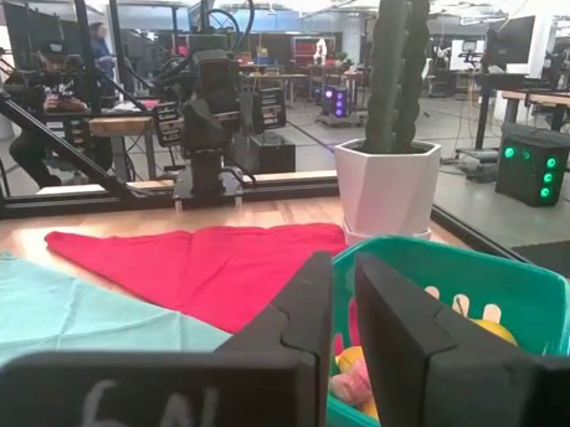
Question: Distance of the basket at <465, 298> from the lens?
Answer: 36.1cm or so.

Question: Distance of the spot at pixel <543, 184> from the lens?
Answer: 306.4cm or so.

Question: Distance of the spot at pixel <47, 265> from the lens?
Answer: 53.3cm or so.

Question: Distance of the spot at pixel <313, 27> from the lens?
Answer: 473.8cm or so.

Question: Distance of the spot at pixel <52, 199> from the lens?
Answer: 73.1cm or so.

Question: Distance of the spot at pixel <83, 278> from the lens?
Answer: 49.8cm or so.

